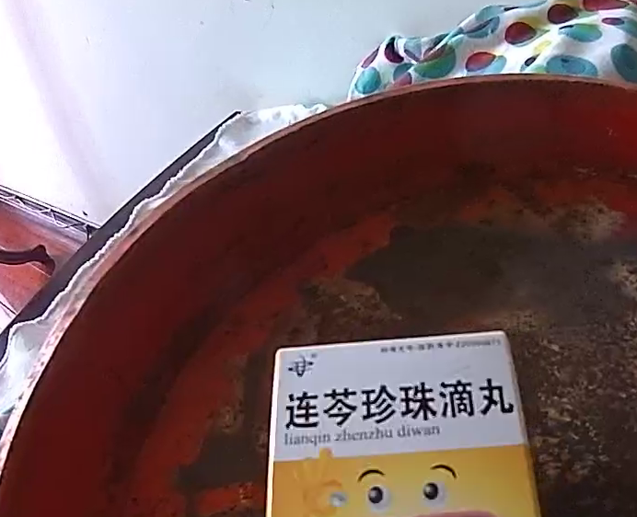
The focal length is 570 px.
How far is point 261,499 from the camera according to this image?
14.2 cm

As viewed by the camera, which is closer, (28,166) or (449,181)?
(449,181)

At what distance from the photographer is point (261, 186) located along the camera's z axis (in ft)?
0.645

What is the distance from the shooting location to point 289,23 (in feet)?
1.615

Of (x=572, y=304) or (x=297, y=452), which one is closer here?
(x=297, y=452)

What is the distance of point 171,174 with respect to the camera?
544mm

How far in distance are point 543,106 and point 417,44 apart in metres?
0.213

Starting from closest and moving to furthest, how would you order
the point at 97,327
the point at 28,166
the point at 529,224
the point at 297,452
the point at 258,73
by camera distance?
1. the point at 297,452
2. the point at 97,327
3. the point at 529,224
4. the point at 258,73
5. the point at 28,166

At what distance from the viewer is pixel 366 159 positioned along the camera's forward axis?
211 mm

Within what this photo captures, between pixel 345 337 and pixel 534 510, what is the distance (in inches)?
3.75

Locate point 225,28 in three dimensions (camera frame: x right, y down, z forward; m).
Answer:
(-0.099, -0.239, 0.543)

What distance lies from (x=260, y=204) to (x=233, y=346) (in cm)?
5.0

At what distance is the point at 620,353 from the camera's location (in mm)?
154

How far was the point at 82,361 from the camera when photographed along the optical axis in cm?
15.2

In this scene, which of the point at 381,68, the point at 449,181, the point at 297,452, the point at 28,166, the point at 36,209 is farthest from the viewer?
the point at 36,209

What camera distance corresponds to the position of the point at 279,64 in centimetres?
53.6

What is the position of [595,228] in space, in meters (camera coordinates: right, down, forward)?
(0.101, -0.014, 0.192)

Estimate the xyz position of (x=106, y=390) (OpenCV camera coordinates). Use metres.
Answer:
(-0.065, 0.037, 0.158)

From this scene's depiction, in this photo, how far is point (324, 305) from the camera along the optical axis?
0.610 ft

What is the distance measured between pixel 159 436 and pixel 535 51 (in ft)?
0.818

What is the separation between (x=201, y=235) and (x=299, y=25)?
366 mm

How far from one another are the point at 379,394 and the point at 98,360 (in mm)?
92

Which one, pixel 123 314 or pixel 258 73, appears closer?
pixel 123 314
